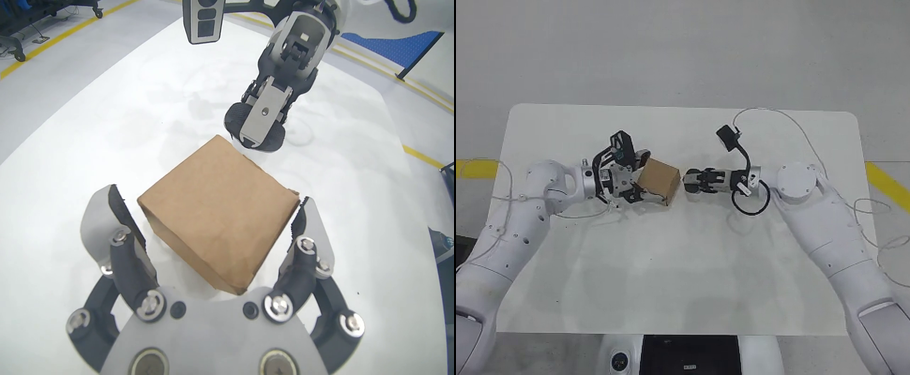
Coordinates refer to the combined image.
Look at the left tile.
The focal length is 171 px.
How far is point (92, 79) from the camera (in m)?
1.132
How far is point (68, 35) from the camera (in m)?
1.379
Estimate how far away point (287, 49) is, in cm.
12.0
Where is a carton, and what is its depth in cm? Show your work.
Pixel: (216, 209)
Edge pixels: (166, 174), (270, 250)
Span in the image = sqrt((270 - 166)^2 + (250 - 174)^2) = 129 px
True span: about 7.8 cm
Distance = focal length * true span / span in the image = 171 * 7.8 / 129 = 10.3 cm
